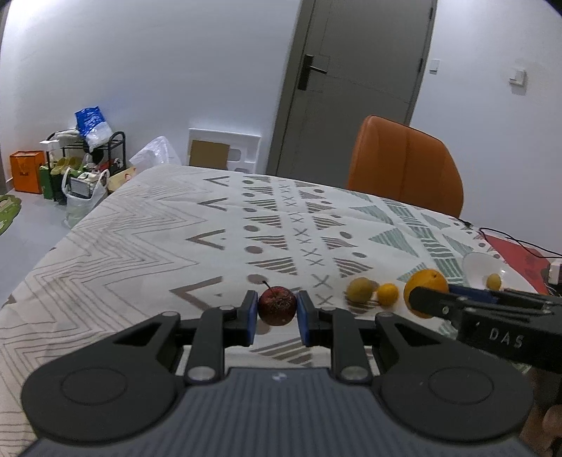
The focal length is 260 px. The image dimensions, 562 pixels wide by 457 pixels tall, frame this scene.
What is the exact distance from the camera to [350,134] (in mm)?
1595

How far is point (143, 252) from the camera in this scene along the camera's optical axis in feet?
0.78

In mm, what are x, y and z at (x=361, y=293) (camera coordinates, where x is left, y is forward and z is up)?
(-79, 237, -56)

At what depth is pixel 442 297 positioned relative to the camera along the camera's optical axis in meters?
0.15

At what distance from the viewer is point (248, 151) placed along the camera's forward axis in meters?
1.61

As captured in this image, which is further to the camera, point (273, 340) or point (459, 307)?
point (273, 340)

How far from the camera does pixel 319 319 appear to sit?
10.5cm

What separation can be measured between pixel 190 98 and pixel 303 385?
1.72 meters

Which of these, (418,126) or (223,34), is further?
(418,126)

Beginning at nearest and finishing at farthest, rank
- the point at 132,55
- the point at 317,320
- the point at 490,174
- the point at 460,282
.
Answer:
the point at 317,320 < the point at 460,282 < the point at 490,174 < the point at 132,55

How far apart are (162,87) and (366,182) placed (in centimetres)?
142.9

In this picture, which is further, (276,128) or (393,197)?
(276,128)

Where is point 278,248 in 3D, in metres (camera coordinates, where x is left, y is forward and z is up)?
(0.001, 0.291, -0.015)

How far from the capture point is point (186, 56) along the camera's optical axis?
1264mm

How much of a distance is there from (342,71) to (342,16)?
39.1cm

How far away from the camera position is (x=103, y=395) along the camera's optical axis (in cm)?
4.3

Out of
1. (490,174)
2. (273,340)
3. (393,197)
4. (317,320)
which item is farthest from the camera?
(490,174)

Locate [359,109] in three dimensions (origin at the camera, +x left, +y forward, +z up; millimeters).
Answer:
(-525, 1507, 814)

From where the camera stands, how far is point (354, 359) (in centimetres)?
6.6

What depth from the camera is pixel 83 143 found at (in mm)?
1302

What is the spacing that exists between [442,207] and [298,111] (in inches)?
43.07

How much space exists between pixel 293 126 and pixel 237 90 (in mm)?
424

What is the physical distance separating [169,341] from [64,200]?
207.9 cm
